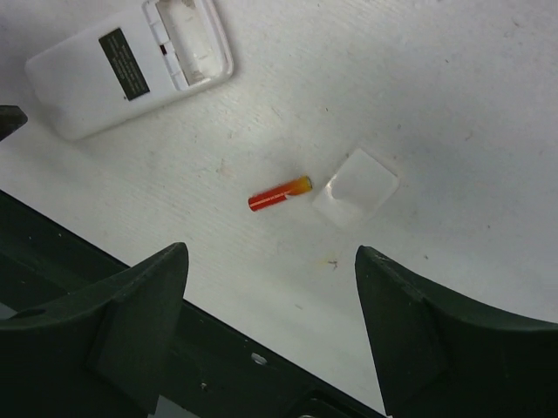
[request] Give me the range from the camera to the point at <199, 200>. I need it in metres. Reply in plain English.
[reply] Along the camera's viewing axis, the point at <199, 200> is 0.245 metres out.
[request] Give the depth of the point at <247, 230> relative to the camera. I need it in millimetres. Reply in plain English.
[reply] The camera sees the point at <247, 230> at a depth of 247 millimetres.
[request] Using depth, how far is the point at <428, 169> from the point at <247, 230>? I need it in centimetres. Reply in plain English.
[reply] distance from the point at <428, 169> to the point at <247, 230> is roughly 12.6 centimetres
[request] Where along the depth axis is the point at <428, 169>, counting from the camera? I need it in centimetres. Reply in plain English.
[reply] In camera coordinates, the point at <428, 169> has a depth of 20.1 centimetres.
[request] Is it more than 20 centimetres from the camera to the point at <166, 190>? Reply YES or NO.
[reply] YES
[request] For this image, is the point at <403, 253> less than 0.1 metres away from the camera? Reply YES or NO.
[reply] NO
